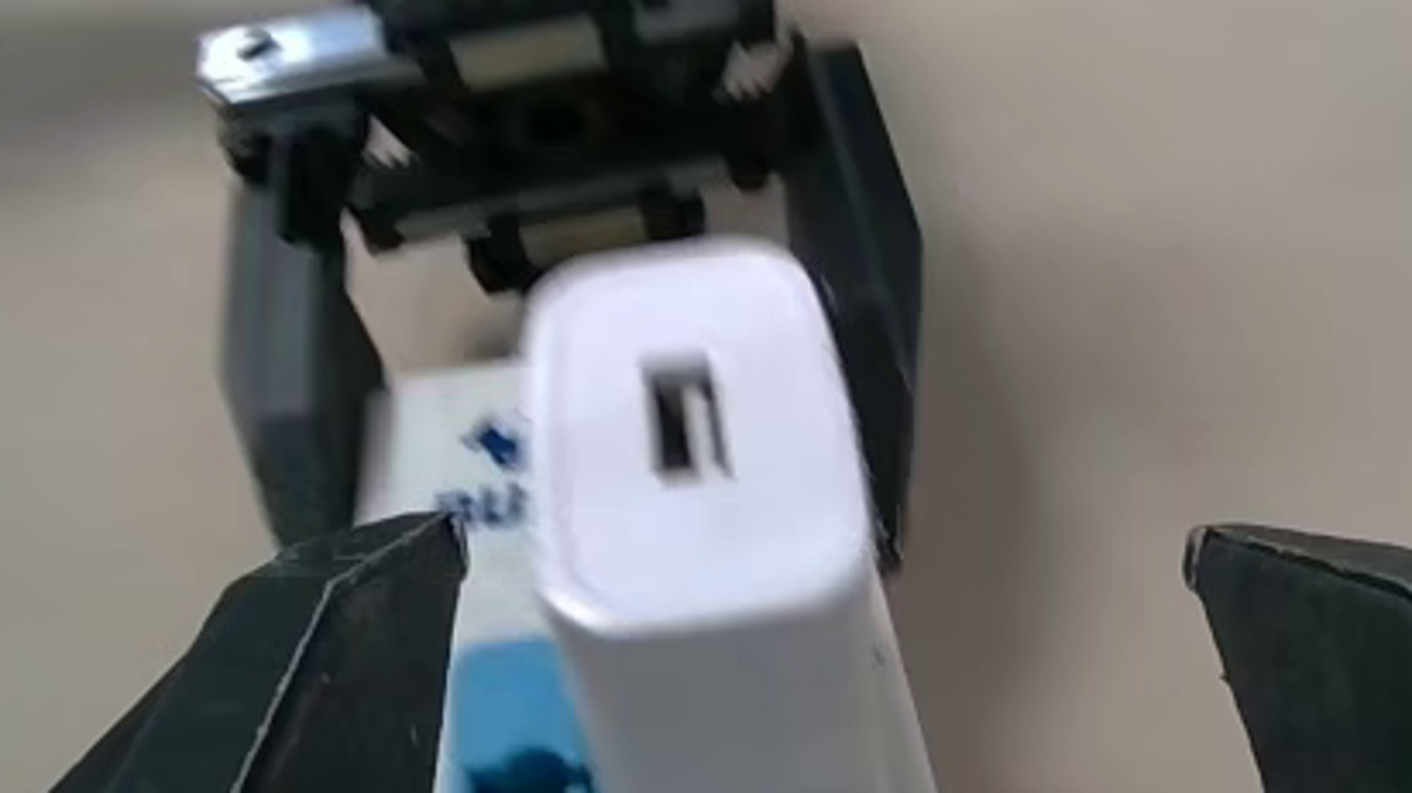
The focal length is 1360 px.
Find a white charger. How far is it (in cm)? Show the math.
Location: (706, 550)
Endpoints: (546, 610), (871, 581)
Span in the image = √((871 − 546)² + (610 − 581)²) = 326 px
Actual span ≈ 2.0 cm
Depth = focal length × actual span ÷ span in the image = 1360 × 2.0 ÷ 326 = 8.3 cm
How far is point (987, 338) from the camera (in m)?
0.21
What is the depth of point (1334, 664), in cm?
8.4
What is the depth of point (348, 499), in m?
0.15
